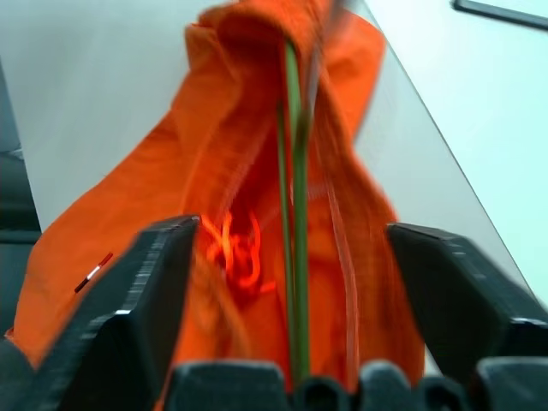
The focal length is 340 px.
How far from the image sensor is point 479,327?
0.064 meters

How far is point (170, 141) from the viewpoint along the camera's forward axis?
0.972 feet

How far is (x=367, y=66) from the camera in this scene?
0.309m

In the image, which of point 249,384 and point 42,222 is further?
point 42,222

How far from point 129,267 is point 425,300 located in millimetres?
68

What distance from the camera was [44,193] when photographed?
0.277m

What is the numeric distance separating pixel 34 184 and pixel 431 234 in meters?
0.307

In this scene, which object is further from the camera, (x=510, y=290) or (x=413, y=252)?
(x=413, y=252)

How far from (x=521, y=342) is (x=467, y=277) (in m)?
0.013

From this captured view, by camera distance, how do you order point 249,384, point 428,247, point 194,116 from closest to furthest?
point 249,384 → point 428,247 → point 194,116

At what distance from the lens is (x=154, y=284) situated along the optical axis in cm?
6.4

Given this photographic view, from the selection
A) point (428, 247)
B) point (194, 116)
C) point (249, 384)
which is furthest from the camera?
point (194, 116)

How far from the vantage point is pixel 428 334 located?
3.16 inches

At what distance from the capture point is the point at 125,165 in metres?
0.284

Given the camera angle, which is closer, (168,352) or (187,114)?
(168,352)

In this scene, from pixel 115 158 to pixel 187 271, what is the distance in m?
0.245

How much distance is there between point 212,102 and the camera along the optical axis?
0.232m

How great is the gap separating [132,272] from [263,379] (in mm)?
31

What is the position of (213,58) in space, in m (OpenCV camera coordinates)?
(-0.039, -0.103, 0.237)

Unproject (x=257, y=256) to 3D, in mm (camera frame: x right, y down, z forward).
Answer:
(-7, 30, 194)

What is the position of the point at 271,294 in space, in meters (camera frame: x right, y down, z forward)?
(0.001, 0.051, 0.190)

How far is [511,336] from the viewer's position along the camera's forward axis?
5.8 cm
